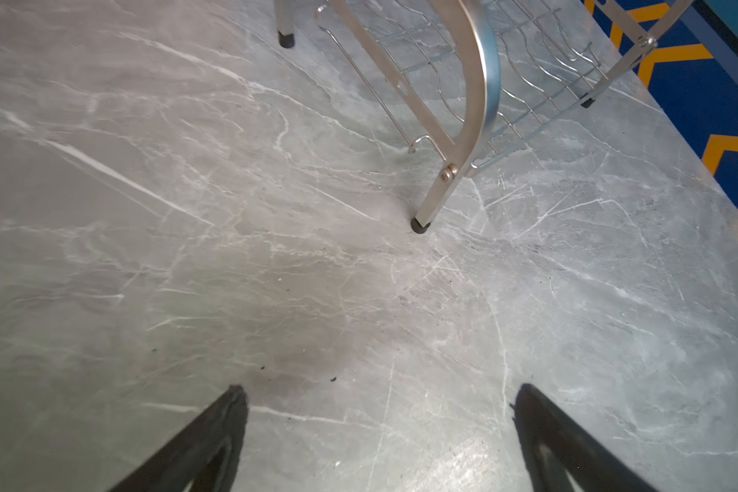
> Side offset from my fingertips to the dish rack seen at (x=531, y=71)? Answer in cm. A rough figure will do. Use signs: + is right.
20
> tcp to the dish rack along the approach axis, how far
Answer in cm. A rough figure will do.
37
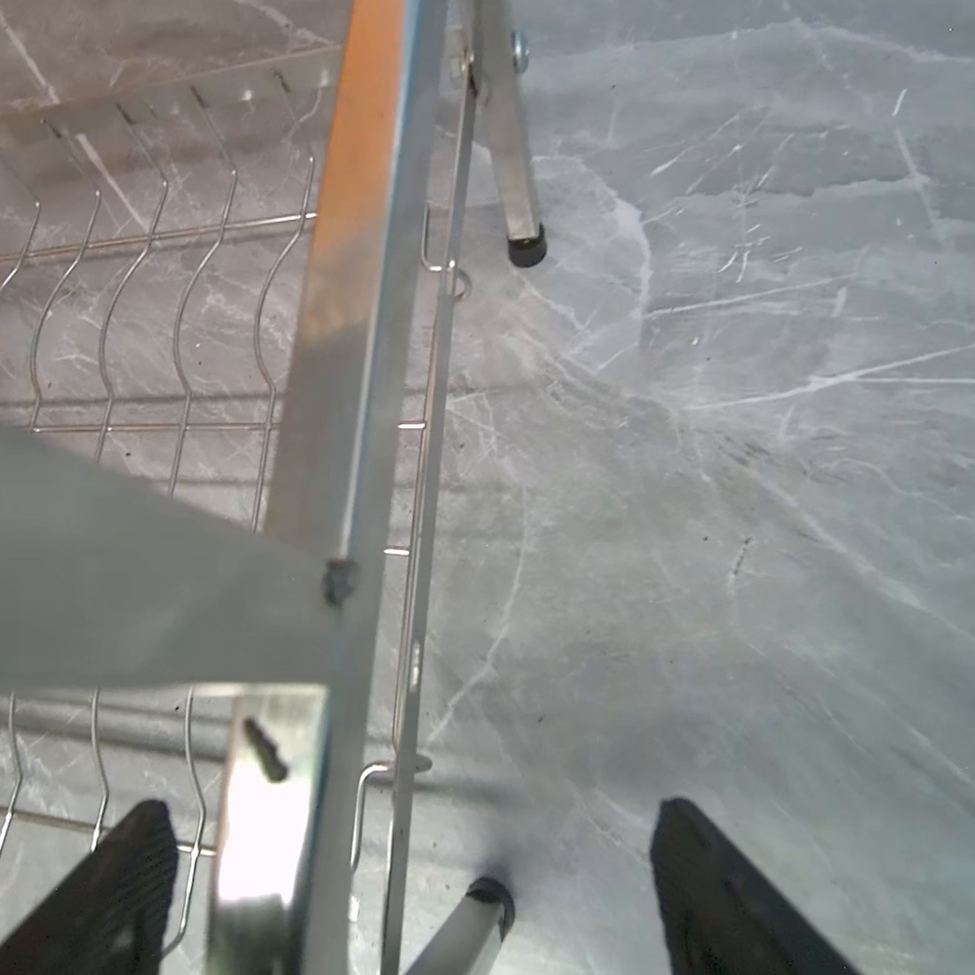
> Side offset from my fingertips to the dish rack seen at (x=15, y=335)? Answer in cm. A rough figure will do. Count right as positive.
-22
> tcp to the dish rack along the approach axis, how far
Answer in cm. A rough figure will do.
26
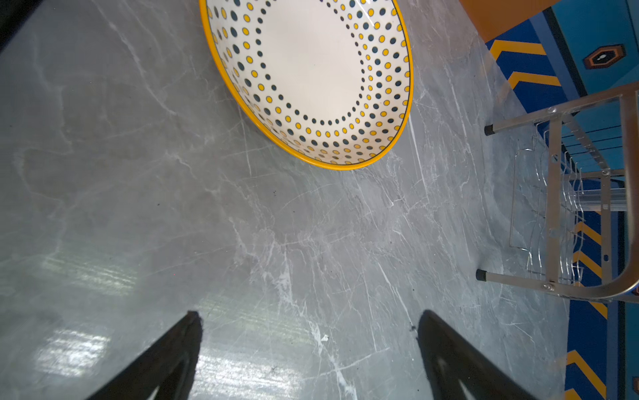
> tcp to the yellow-rimmed dotted plate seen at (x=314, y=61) along the approach axis, how far
Answer in cm. A rough figure will do.
18
